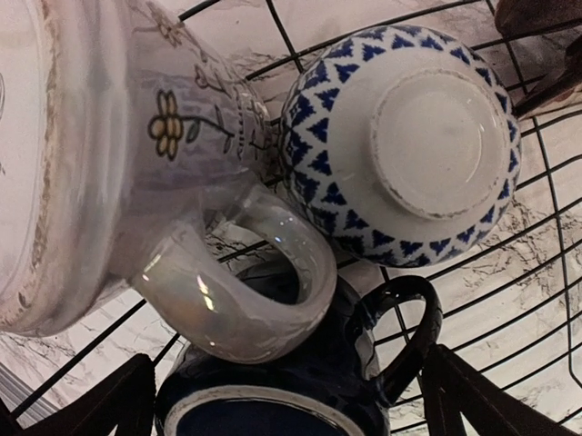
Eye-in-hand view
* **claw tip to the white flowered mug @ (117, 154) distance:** 0.09 metres.
